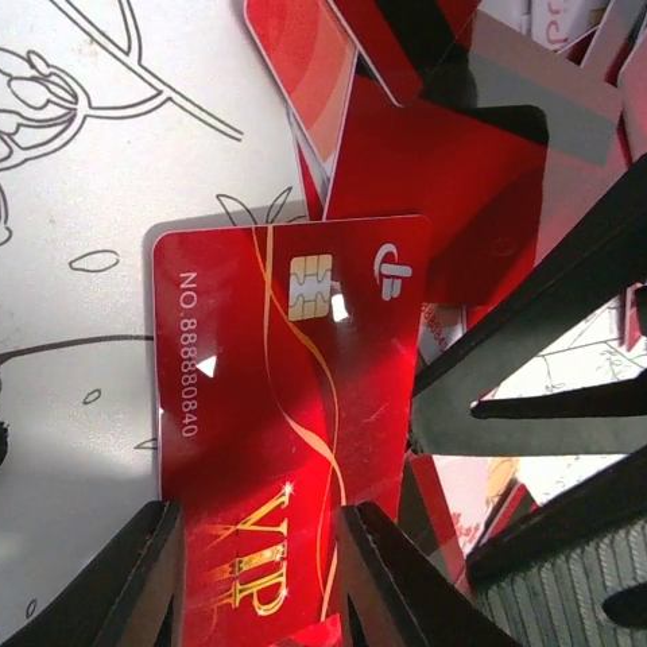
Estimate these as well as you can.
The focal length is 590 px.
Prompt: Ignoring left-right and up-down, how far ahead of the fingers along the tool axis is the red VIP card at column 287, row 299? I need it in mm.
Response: 17 millimetres

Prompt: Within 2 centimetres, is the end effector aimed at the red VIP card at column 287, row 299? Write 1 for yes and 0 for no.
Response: 0

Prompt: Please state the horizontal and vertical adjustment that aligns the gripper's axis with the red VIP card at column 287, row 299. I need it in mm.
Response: right 4 millimetres and up 34 millimetres

